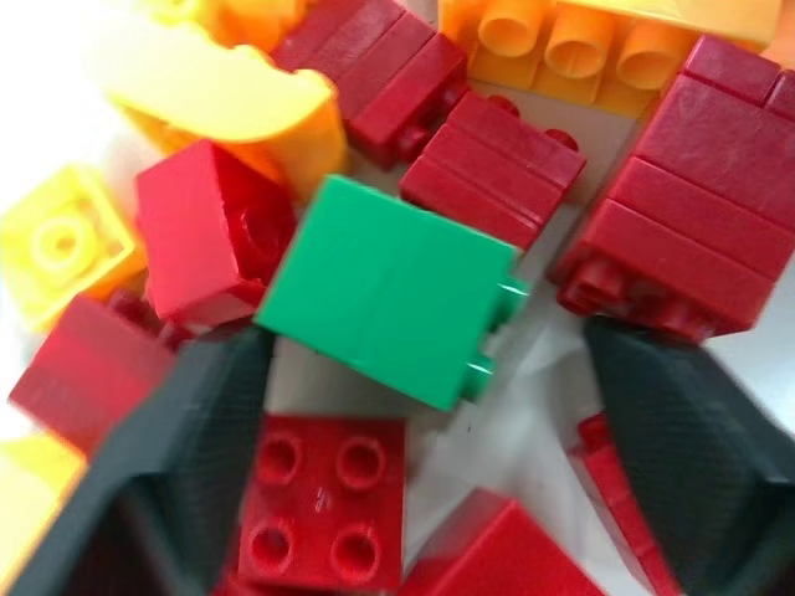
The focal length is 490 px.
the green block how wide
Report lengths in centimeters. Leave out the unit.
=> 3.7
